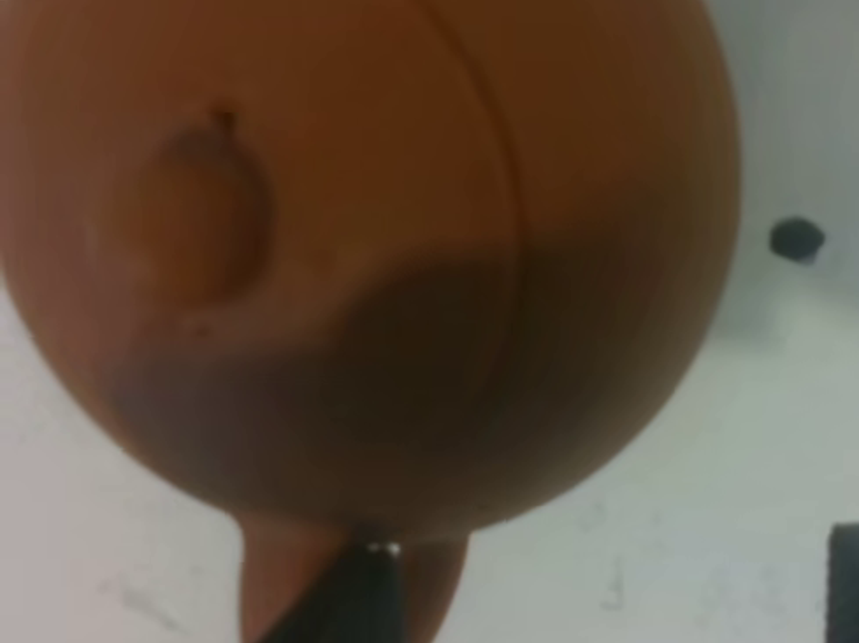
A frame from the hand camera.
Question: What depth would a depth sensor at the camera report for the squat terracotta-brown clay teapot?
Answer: about 9.7 centimetres

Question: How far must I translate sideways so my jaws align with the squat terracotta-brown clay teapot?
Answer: left by 2.0 centimetres

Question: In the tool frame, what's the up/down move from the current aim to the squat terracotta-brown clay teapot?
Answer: up by 4.9 centimetres

